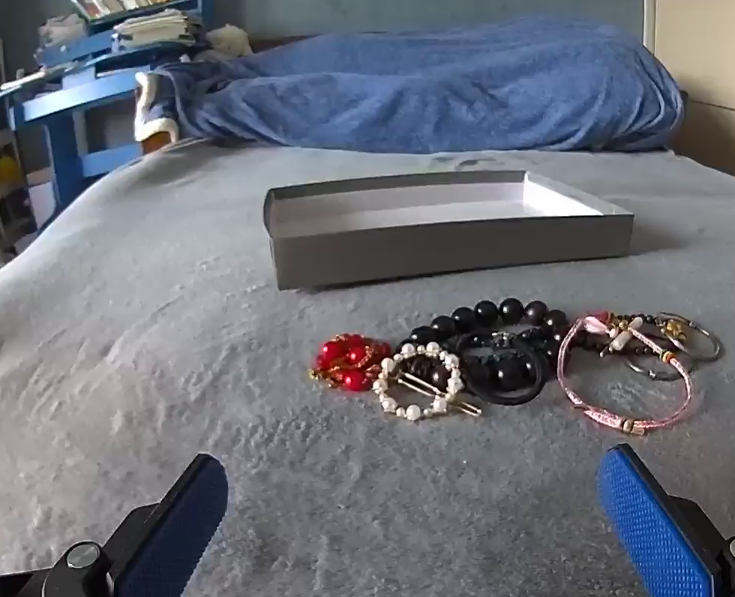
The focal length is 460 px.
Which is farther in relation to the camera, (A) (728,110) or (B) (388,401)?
(A) (728,110)

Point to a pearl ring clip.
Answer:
(418, 385)

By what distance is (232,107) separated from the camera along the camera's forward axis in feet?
3.371

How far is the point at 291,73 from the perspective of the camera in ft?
4.066

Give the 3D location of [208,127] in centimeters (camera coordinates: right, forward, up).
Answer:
(-39.0, 101.8, 41.2)

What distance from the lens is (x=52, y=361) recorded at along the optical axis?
0.247 m

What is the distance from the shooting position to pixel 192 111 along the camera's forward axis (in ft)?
3.319

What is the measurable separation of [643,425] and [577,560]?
3.07 inches

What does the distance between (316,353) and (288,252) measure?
80mm

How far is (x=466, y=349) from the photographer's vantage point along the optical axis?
0.780 ft

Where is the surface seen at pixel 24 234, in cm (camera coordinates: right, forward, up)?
(-158.9, 168.4, 31.8)

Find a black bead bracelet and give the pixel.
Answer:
[505,316]

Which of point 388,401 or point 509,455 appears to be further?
point 388,401

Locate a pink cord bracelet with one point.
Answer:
(628, 383)

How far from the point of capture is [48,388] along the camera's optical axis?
22.0 centimetres

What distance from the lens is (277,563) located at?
127 millimetres

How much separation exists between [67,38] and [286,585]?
2095 millimetres

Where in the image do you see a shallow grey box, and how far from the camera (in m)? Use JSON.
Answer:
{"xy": [452, 248], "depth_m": 0.315}

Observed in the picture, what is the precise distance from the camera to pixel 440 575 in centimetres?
11.9

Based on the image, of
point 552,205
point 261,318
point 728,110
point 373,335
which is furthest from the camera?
point 728,110

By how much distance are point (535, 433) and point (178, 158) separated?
0.860 m

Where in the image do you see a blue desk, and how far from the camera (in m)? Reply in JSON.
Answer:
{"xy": [70, 109], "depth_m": 1.347}

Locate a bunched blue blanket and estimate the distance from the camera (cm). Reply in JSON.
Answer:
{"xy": [437, 91], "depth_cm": 102.4}
